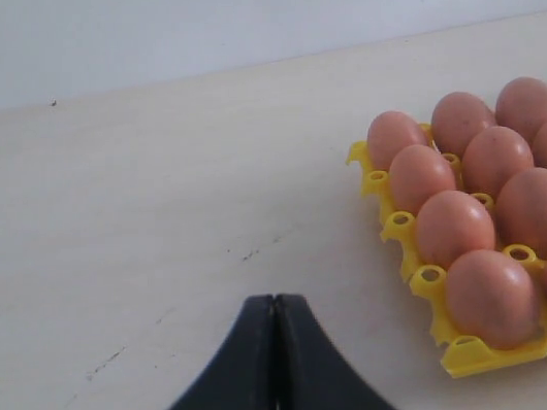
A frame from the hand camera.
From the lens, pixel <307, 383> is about 8.0 cm away.
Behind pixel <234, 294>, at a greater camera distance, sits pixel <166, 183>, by 12.0 cm.
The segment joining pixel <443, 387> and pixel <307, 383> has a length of 21.8 cm.
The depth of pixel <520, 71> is 54.2 cm.
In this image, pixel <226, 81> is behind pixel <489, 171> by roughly 32.2 cm.
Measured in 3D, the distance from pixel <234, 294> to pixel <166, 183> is 16.1 cm.
